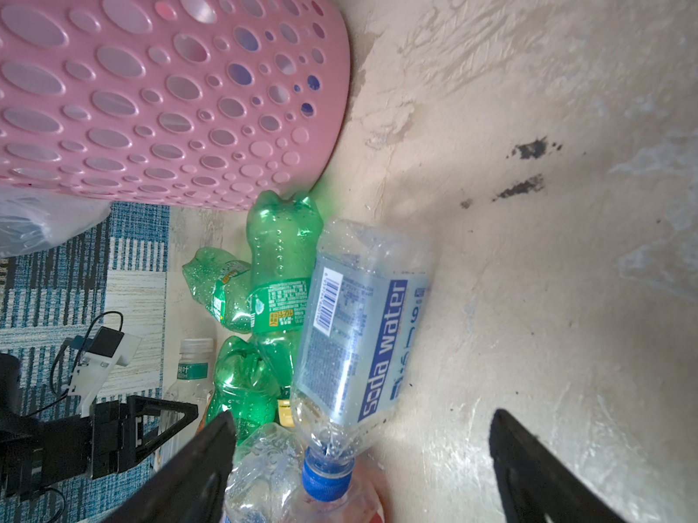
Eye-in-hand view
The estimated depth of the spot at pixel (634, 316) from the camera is 0.111 m.
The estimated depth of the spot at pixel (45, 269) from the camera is 0.609 m.
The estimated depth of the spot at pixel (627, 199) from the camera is 0.114 m.
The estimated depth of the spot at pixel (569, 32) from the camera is 0.132 m.
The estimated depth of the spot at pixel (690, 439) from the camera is 0.098 m.
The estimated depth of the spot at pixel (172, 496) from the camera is 0.066 m.
